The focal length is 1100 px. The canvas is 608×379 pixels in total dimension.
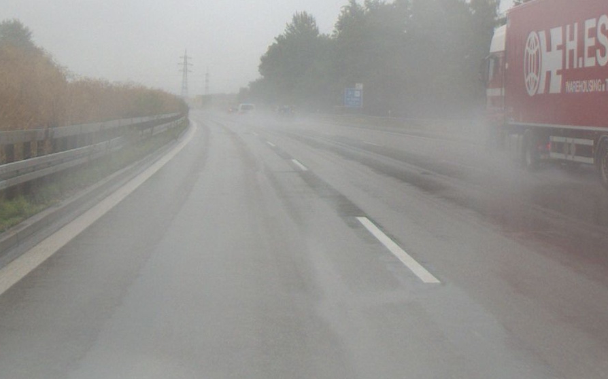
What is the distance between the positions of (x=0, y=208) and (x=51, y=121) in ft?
23.4

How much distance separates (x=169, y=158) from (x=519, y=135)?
36.0ft

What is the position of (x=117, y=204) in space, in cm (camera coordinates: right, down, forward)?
(-298, 22, 1744)

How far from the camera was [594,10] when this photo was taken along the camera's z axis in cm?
2202

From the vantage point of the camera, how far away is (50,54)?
80.7 feet

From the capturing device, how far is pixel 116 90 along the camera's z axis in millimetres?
36261

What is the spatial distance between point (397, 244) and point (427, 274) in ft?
7.77

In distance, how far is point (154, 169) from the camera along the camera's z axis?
89.7ft

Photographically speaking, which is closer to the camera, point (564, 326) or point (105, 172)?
point (564, 326)

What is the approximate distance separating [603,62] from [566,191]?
4.58 meters

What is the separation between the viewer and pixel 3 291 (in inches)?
364

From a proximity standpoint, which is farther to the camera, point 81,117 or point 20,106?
point 81,117

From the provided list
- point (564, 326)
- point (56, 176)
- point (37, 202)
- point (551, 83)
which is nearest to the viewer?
point (564, 326)

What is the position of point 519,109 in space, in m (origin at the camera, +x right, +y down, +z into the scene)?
(5.49, -1.97, 28.11)

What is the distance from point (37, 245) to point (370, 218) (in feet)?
17.1

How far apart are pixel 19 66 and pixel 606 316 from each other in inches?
518

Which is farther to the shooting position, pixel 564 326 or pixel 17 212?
pixel 17 212

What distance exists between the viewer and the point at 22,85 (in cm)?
1895

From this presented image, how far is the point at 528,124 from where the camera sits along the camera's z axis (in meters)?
27.1

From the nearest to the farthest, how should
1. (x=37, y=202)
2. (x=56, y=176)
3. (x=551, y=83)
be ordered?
(x=37, y=202)
(x=56, y=176)
(x=551, y=83)

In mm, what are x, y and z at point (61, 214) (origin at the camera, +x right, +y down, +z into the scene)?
(-3345, 325, 15131)

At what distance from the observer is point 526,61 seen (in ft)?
89.0

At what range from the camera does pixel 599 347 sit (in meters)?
7.36
